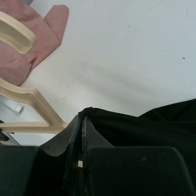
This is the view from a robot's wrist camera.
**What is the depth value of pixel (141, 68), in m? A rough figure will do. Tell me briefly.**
0.49 m.

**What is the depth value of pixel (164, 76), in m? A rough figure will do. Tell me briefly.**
0.46 m.

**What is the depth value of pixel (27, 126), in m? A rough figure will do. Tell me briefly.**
0.18 m.

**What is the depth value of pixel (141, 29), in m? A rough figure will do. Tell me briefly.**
0.53 m.

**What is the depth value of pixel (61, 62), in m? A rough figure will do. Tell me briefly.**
0.57 m.

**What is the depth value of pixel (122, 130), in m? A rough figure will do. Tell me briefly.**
0.31 m.

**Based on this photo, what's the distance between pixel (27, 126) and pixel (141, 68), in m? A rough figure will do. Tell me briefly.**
roughly 0.39 m

